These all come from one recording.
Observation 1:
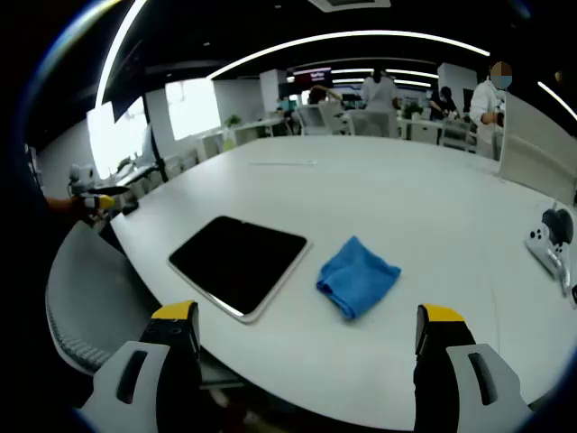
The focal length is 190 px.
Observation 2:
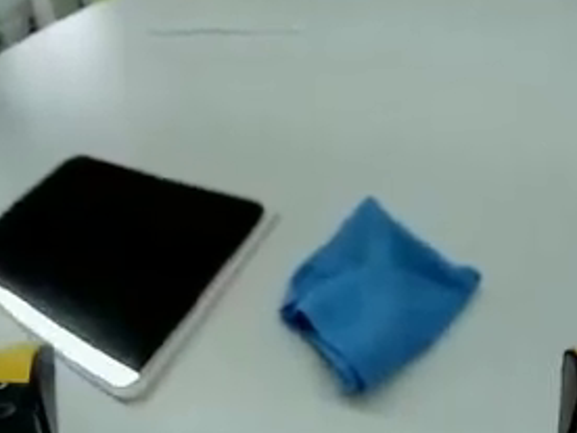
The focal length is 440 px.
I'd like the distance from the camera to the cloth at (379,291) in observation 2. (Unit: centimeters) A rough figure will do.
23 cm
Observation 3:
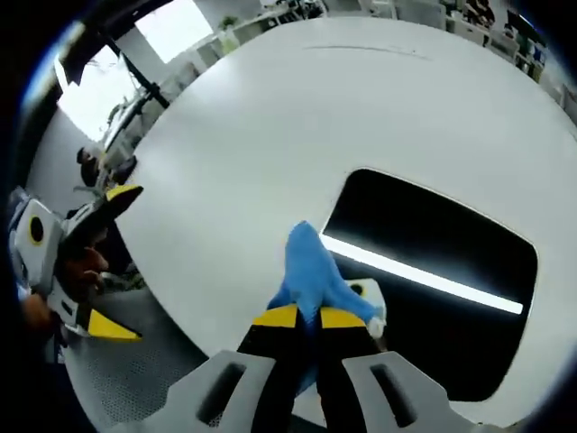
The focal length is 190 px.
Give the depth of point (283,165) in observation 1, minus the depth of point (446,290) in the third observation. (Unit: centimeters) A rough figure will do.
56 cm
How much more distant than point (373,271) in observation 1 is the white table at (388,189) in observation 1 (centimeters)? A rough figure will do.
20 cm
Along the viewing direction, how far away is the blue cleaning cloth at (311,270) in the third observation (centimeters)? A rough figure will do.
12 cm
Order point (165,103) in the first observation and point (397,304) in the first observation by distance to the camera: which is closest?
point (397,304) in the first observation
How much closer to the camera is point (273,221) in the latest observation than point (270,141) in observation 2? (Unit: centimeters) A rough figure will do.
21 cm
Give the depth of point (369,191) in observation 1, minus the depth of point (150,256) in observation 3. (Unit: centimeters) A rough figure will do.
21 cm
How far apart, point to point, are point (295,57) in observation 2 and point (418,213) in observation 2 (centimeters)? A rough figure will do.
31 cm
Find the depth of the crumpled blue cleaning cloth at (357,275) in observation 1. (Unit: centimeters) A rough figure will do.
21 cm
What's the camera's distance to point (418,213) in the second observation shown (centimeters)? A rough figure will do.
29 cm
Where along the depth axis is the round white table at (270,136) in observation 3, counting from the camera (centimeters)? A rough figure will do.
22 cm
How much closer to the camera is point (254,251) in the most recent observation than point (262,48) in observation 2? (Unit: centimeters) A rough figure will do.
39 cm
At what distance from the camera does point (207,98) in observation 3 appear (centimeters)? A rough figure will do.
35 cm
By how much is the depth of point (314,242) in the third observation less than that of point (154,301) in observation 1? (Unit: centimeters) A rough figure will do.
9 cm
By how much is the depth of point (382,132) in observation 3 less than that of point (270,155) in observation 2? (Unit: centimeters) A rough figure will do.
19 cm
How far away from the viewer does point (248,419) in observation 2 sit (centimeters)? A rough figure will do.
20 cm
